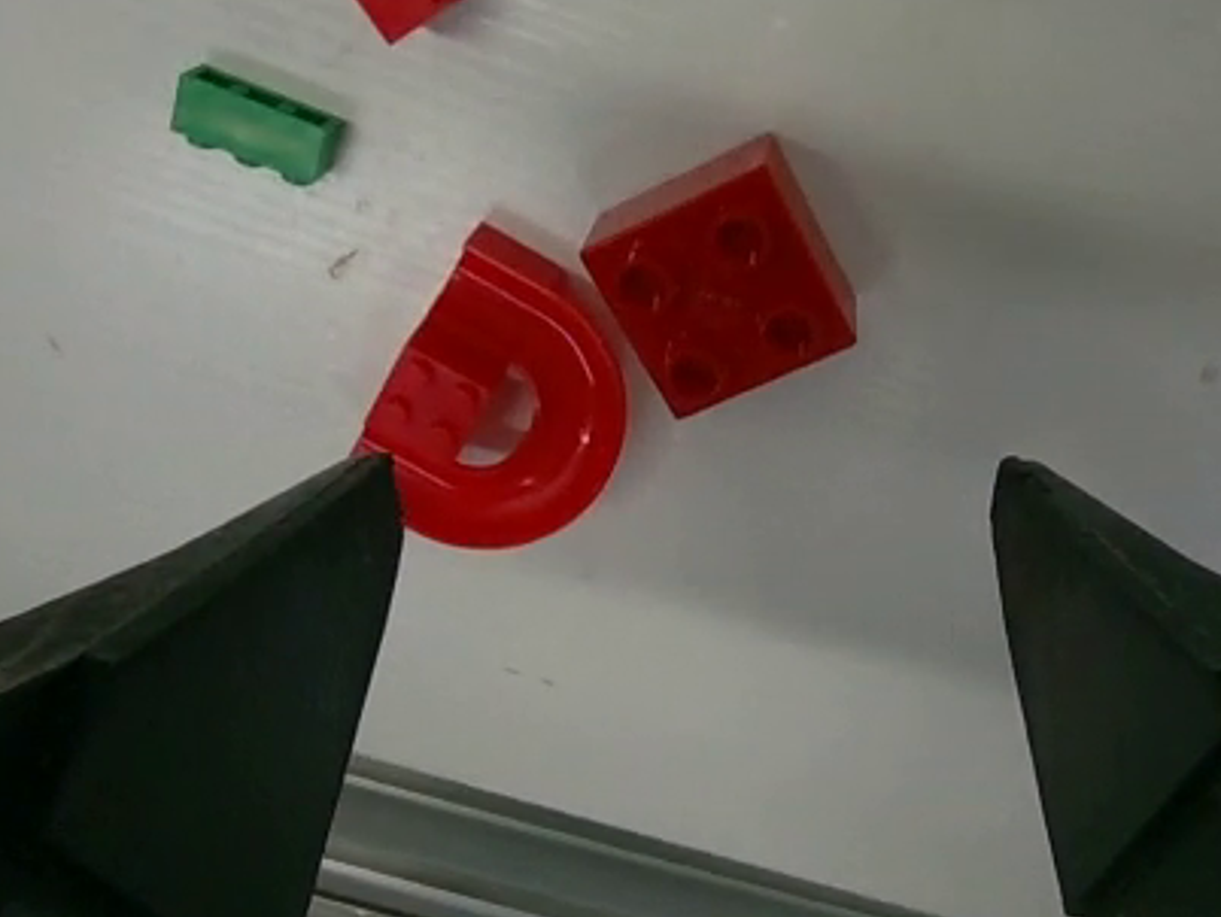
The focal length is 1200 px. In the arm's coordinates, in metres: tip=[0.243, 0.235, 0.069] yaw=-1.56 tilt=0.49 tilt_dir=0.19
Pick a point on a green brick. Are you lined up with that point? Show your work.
Green brick: at (220, 113)
Spot straight below the gripper: (723, 372)
Gap right in the picture ~ -0.080 m
Gap up in the picture ~ 0.036 m
Picture right, in the arm's axes = (cos(yaw), sin(yaw)) = (cos(-1.56), sin(-1.56)) = (0.011, -1.000)
Picture up, in the arm's axes = (-sin(yaw), cos(yaw)) = (1.000, 0.011)
Move = gap right * picture right + gap up * picture up = -0.080 * (0.011, -1.000) + 0.036 * (1.000, 0.011) = (0.035, 0.080) m
Goal = tip + move = (0.243, 0.235) + (0.035, 0.080) = (0.278, 0.315) m
Length of the move = sqrt(0.035**2 + 0.080**2) = 0.087 m
Lined up (within 0.02 m)? 0.087 >= 0.02, so no
